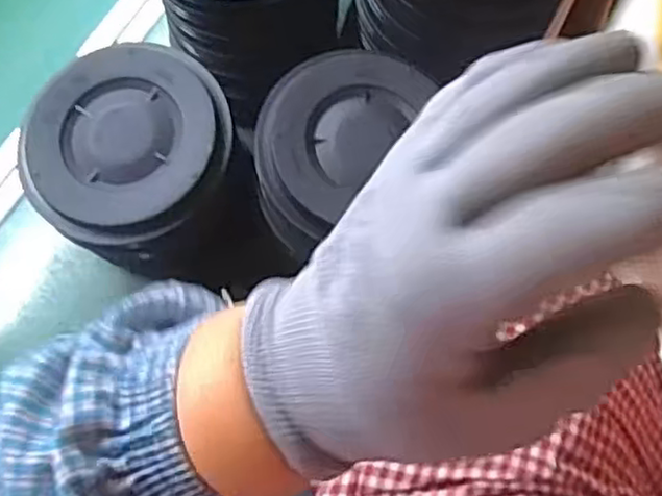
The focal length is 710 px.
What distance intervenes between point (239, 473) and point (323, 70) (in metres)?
0.281

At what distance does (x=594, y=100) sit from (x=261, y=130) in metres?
0.289

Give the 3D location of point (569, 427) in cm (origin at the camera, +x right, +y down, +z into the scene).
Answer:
(14.1, 10.1, 45.2)

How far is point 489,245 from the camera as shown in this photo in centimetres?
17.7

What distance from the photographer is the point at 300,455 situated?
8.95 inches

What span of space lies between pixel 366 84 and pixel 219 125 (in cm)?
9.8

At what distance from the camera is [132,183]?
443 millimetres

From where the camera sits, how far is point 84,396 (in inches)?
9.61

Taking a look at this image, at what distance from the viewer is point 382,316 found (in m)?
0.191

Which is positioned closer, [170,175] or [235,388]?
[235,388]

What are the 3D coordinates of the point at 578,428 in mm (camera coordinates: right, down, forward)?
(147, 102, 455)

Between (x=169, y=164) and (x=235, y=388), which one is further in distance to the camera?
(x=169, y=164)

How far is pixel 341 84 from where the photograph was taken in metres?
0.447

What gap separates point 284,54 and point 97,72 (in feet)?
1.471

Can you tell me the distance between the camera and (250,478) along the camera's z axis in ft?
0.761

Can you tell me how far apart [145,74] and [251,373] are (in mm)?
288

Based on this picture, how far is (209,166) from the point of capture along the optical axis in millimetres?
449

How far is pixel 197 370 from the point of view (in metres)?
0.237

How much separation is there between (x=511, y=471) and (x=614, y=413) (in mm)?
90

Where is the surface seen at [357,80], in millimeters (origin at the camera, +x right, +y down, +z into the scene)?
(17, -110, 450)
